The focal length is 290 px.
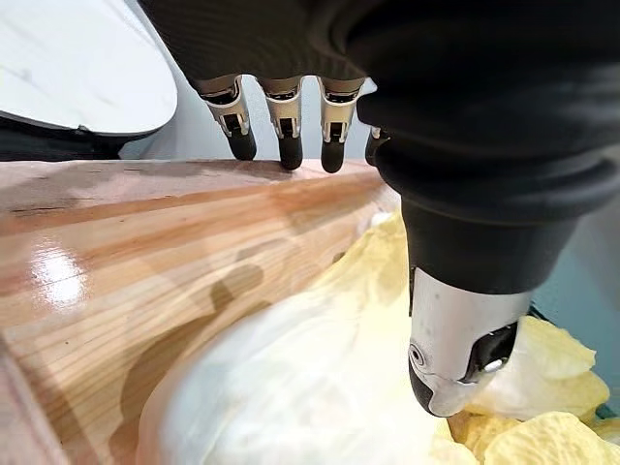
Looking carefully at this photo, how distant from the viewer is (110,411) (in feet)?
0.319

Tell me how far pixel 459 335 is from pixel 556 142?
0.053 meters

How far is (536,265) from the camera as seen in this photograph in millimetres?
65

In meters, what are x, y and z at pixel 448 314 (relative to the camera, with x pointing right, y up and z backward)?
(0.034, -0.019, -0.078)

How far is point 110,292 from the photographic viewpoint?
0.113m

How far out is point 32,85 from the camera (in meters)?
0.438

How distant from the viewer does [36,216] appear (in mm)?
90

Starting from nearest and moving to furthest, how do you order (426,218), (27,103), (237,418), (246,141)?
(426,218) → (237,418) → (246,141) → (27,103)

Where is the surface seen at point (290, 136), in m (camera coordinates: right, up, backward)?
(-0.017, 0.062, -0.172)

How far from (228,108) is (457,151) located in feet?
0.389

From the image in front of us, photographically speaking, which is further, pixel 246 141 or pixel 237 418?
pixel 246 141

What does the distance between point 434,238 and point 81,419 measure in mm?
117

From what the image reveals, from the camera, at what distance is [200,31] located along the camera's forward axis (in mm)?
72

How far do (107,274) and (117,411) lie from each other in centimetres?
4.9

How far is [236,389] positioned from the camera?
108mm

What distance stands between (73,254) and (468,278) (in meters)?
0.128

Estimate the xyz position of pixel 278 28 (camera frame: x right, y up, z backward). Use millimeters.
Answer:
(-9, 46, -64)

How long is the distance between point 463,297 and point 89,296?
12.5 cm

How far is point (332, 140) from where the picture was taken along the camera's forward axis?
0.169 meters

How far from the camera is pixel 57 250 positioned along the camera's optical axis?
3.93 inches

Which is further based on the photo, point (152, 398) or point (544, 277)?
point (152, 398)

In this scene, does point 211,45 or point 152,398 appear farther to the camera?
point 152,398

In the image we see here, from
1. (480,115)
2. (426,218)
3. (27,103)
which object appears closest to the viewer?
(480,115)
